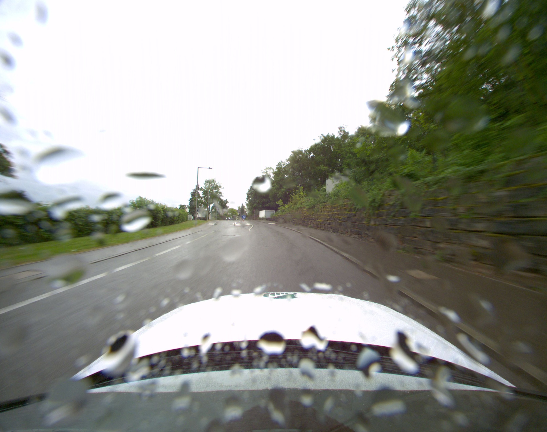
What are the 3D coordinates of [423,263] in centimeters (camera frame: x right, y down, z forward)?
(426, 139, 596)

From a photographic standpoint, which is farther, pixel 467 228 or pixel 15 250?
pixel 15 250

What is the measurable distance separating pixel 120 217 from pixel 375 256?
21745 millimetres

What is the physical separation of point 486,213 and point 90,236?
20.4m

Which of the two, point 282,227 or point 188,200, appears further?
point 188,200

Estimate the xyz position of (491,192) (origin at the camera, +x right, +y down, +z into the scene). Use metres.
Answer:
(5.28, -0.55, 5.04)

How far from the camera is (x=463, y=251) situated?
5387 millimetres

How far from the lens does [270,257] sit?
7504 millimetres

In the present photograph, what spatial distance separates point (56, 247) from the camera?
894 cm

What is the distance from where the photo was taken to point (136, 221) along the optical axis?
21.9 metres

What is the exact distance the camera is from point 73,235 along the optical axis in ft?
46.6

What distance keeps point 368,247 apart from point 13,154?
1415 cm

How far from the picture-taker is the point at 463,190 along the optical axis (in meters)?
5.95

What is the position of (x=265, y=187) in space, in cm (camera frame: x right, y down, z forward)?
(-378, -853, 6471)

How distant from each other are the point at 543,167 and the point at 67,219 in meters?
21.4

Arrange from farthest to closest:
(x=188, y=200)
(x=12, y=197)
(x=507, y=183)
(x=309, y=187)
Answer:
(x=188, y=200)
(x=309, y=187)
(x=12, y=197)
(x=507, y=183)

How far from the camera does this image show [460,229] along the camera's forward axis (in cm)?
568

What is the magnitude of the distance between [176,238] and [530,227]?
1586cm

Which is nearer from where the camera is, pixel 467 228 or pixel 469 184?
pixel 467 228

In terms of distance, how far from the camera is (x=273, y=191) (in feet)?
162

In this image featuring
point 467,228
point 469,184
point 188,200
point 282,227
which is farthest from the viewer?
point 188,200

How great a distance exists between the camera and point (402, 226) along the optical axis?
26.6 feet

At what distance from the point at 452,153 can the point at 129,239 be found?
16274 millimetres
